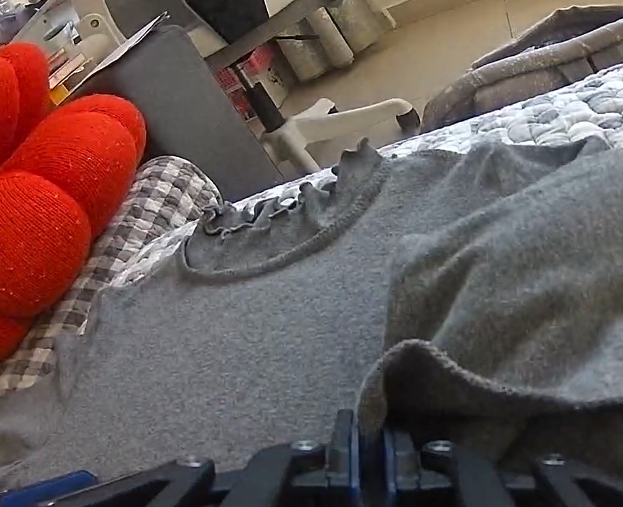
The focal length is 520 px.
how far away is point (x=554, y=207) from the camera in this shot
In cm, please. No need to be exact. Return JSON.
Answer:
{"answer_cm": 16}
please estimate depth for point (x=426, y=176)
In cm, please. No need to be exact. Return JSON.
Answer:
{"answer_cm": 26}
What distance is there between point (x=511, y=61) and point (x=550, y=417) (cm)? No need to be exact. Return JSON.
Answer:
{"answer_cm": 30}
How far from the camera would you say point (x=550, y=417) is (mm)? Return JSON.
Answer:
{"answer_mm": 111}
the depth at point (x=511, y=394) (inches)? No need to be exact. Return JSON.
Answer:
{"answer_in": 4}
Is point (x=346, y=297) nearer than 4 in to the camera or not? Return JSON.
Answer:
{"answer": false}
